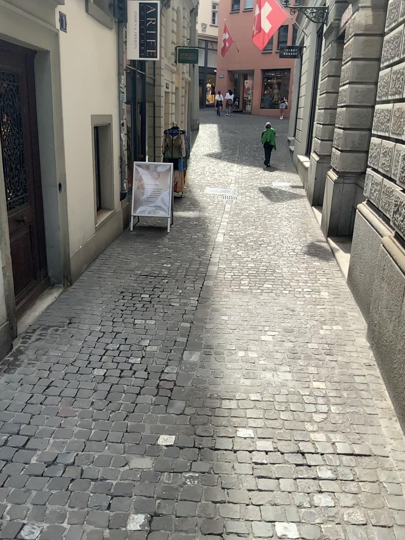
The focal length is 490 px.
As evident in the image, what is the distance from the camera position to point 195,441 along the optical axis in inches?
107

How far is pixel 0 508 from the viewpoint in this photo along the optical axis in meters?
2.15

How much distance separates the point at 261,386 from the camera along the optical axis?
10.9 ft

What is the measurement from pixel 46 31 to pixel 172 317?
2695mm

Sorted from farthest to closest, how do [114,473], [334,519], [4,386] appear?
[4,386] → [114,473] → [334,519]

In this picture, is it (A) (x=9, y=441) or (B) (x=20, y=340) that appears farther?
(B) (x=20, y=340)

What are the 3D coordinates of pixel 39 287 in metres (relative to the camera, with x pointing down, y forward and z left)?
(0.18, 4.74, 1.59)

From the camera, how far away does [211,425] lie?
2866 mm

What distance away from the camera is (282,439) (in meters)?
2.75

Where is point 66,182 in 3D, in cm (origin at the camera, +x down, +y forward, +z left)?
(-85, 472, 132)

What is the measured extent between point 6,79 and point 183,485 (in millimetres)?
2939

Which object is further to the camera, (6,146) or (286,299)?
(286,299)

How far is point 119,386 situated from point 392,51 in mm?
3499

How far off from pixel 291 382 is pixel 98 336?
160cm

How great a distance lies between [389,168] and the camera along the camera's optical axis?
3993mm

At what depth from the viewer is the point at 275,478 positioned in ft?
7.95

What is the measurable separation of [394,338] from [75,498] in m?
2.24

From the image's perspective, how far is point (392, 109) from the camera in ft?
13.0

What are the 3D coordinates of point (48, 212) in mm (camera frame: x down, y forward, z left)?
(-554, 4672, 1483)

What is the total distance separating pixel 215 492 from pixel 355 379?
152 centimetres

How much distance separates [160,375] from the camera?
3.44m

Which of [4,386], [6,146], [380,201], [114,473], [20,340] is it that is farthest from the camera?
[380,201]
